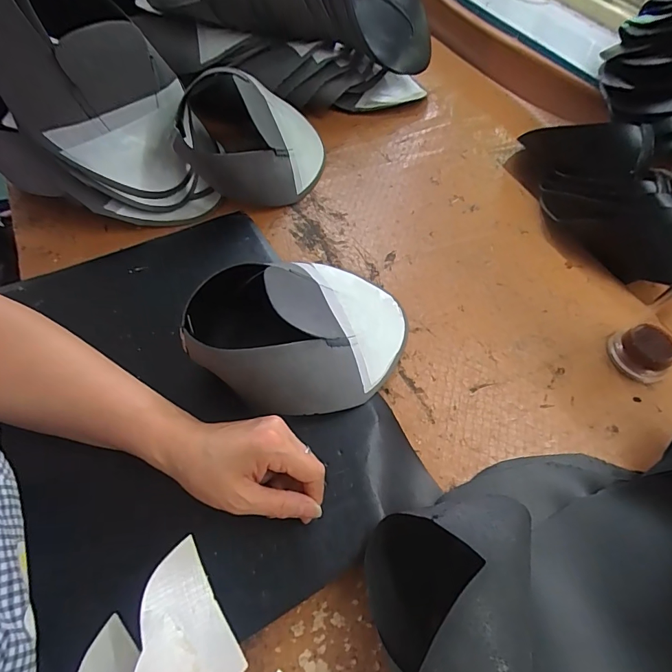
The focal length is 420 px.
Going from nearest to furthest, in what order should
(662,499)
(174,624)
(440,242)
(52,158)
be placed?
(174,624), (662,499), (52,158), (440,242)

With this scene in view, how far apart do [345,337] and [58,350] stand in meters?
0.25

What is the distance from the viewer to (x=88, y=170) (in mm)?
470

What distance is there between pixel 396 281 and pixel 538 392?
0.675ft

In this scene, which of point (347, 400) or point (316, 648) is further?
point (347, 400)

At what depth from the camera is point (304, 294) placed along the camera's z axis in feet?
1.41

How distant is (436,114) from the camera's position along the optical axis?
73.1 cm

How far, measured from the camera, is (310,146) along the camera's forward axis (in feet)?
2.03

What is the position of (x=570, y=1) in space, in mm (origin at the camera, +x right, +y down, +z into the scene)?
(528, -754, 944)

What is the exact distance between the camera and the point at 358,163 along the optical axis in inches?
25.23

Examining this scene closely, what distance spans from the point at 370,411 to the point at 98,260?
349 mm

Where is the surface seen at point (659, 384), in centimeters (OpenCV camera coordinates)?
(36.7, 5.5, 47.6)

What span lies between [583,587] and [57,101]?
67.3 centimetres

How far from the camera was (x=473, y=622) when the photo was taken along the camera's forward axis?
277 millimetres

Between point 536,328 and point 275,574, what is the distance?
385 mm

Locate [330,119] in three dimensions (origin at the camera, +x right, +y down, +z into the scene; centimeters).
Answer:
(-1.0, -35.5, 68.8)

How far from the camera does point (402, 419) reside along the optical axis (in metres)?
0.43

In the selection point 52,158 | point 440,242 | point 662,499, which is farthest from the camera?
point 440,242

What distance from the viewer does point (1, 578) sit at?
0.24m

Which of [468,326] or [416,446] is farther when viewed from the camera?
[468,326]

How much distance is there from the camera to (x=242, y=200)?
1.834 ft

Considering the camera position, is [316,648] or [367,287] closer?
[316,648]

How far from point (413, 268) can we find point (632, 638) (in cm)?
40.5
